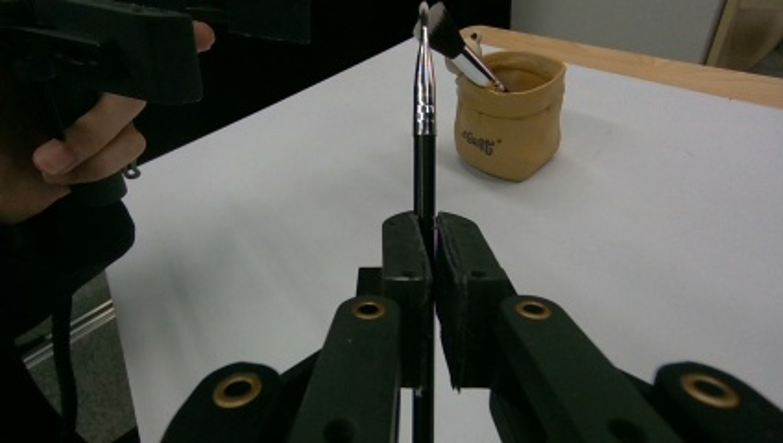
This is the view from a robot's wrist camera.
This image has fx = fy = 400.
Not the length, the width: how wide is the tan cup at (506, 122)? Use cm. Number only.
7.5
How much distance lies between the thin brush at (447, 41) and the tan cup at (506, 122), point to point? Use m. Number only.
0.072
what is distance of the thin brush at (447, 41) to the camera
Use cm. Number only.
25.6
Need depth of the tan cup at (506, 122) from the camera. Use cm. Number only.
28.8
